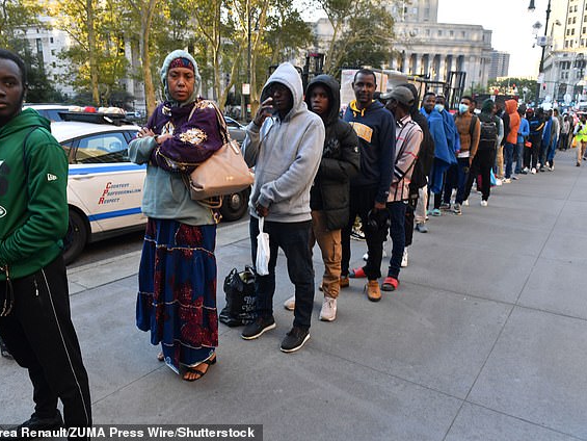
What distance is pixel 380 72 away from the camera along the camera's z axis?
54.9 feet

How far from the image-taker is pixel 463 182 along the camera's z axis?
8269 millimetres

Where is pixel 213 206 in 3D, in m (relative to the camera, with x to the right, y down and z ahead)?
(-0.48, -0.08, 2.83)

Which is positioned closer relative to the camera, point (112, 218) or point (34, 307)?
point (34, 307)

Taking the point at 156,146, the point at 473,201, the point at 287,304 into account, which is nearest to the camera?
the point at 156,146

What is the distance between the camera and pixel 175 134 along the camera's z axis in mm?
2657

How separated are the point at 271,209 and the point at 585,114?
2251 centimetres

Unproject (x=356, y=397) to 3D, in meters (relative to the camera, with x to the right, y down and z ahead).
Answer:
(0.38, 1.07, 2.86)

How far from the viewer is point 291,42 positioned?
114 ft

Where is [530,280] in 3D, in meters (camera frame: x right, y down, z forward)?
(2.50, 0.63, 5.04)

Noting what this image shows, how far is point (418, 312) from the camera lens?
164 inches

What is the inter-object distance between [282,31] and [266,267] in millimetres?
33462

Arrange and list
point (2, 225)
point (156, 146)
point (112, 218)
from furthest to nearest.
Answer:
point (112, 218) > point (156, 146) > point (2, 225)

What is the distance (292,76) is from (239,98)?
2221 inches

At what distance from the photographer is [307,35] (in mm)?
34615

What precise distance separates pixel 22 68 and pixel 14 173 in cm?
47

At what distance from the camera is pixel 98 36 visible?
31.3 meters

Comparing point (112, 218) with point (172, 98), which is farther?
point (112, 218)

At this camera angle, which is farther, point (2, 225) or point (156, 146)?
point (156, 146)

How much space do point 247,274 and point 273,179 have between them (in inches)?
37.3

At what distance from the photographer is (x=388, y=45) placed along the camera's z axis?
38.4 meters

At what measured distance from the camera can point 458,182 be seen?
8.25 meters

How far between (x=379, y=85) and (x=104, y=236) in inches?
492
